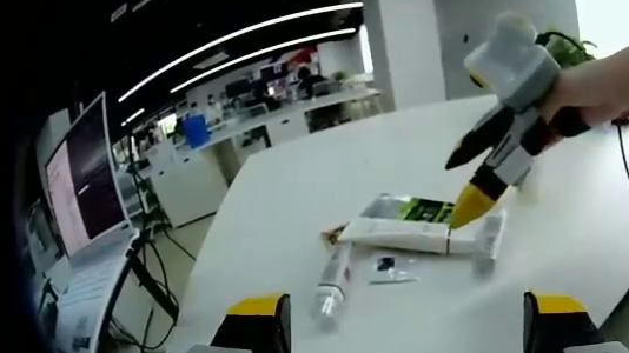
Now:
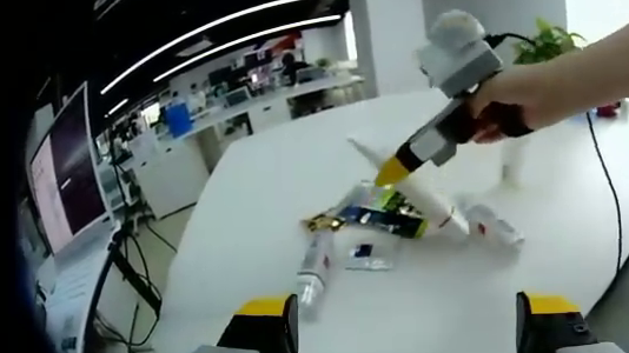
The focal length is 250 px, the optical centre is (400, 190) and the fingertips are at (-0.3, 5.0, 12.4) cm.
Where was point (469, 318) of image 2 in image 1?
[488, 326]
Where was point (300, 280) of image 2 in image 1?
[321, 291]
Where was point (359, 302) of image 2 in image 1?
[380, 314]
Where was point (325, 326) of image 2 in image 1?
[344, 336]
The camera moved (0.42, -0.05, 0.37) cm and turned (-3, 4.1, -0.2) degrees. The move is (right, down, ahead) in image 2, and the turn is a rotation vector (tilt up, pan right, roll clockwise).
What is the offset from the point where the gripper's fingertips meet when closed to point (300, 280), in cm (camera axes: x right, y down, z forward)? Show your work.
Same point in image 1: (321, 291)
Lens distortion: too large to triangulate
Depth ≈ 24.6 cm
Right of the camera ≈ -10.9 cm
Down from the camera ≈ 10.0 cm
Offset = (right, down, depth) - fingertips = (-10.9, 10.0, 24.6) - (-0.3, 5.0, 12.4) = (-10.6, 5.0, 12.2) cm
Is that point where the fingertips would close? no
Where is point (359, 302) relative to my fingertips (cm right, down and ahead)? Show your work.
Same point in image 1: (380, 314)
Lens distortion: small
With the camera's turn undone = (380, 314) rotated by (3, -4.1, 0.2) degrees = (362, 299)
Shift in x = 362 - 359 = 3 px, too small to triangulate
Depth ≈ 24.9 cm
Right of the camera ≈ -4.4 cm
Down from the camera ≈ 12.3 cm
Offset = (right, down, depth) - fingertips = (-4.4, 12.3, 24.9) - (-0.3, 5.0, 12.4) = (-4.1, 7.3, 12.5) cm
Is that point where the fingertips would close? no
